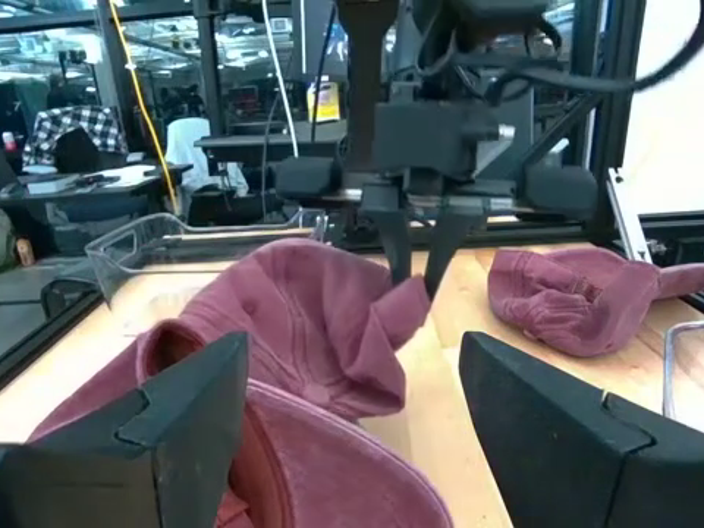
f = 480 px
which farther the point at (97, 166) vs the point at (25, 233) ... point at (25, 233)
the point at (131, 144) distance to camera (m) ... 3.6
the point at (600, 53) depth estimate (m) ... 0.7
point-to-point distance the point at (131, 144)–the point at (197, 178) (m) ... 1.0
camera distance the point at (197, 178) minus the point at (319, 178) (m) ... 2.7
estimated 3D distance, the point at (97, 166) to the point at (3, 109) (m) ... 1.1
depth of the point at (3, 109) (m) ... 3.7
